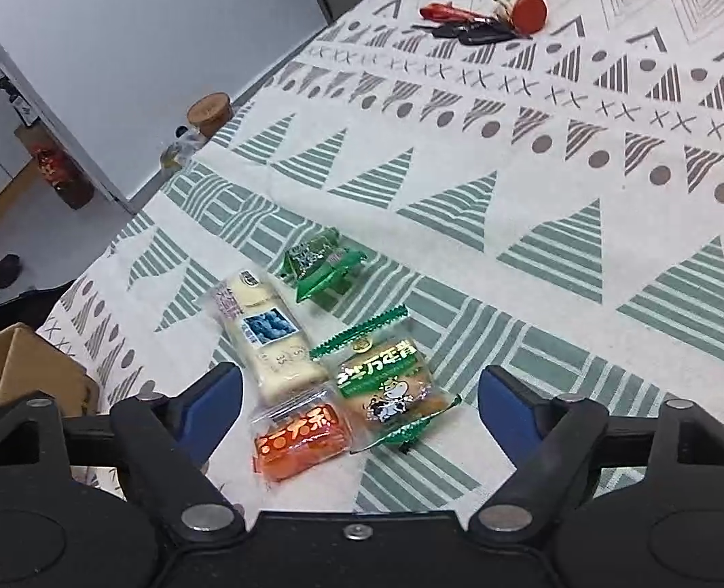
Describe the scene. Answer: A black gripper with blue pads on its jaws reaches over a table covered with a white cloth patterned in green and brown triangles, dots and crosses. Four small wrapped snacks lie grouped on the cloth, with a few red and black items at the far edge. Part of a cardboard box shows on the left, and a pale wall or panel and grey floor are visible beyond the table.
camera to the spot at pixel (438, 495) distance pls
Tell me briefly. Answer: Looks like 235 mm.
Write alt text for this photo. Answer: A robot gripper hovers over small packaged snacks on a patterned tablecloth.
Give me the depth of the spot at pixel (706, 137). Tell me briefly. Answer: It's roughly 279 mm from the lens.
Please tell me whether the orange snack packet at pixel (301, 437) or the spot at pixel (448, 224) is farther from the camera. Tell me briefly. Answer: The spot at pixel (448, 224) lies farther out.
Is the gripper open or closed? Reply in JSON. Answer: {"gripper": "open"}
